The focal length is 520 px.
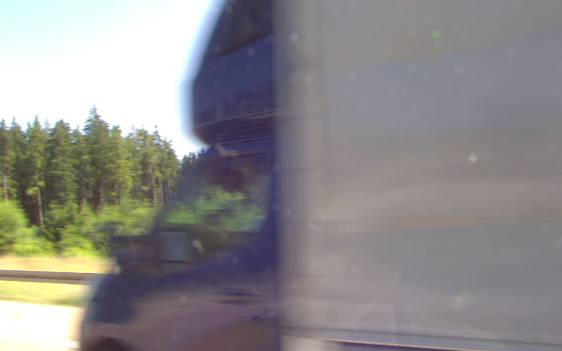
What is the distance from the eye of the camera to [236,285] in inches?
118

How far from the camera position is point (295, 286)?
3013 millimetres

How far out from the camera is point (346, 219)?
446 cm

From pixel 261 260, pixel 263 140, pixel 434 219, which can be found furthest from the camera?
pixel 263 140

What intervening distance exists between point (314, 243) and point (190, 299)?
1057 millimetres

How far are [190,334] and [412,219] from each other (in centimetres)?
163

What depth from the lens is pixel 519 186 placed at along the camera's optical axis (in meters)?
2.19

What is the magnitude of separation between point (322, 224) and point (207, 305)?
938 mm

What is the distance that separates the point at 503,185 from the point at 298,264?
4.17 ft

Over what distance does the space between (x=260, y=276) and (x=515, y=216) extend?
4.84 feet

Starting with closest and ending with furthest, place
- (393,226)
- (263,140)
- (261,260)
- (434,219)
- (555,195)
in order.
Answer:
(555,195), (434,219), (393,226), (261,260), (263,140)

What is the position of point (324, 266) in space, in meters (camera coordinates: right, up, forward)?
(0.25, -0.50, 2.95)

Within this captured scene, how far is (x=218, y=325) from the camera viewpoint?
318 cm

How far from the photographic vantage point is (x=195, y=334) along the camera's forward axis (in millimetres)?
3306

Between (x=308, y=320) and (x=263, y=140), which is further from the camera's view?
(x=263, y=140)

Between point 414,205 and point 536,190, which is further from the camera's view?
point 414,205

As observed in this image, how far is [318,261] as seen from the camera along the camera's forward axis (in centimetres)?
301

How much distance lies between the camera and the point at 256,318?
307 centimetres

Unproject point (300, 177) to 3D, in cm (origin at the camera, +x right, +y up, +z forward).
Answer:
(11, -1, 307)

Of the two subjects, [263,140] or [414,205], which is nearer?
[414,205]

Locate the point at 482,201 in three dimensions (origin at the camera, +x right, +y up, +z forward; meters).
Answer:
(0.87, -0.11, 2.27)

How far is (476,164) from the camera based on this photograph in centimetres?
232

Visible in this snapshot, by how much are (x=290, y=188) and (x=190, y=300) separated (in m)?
0.98
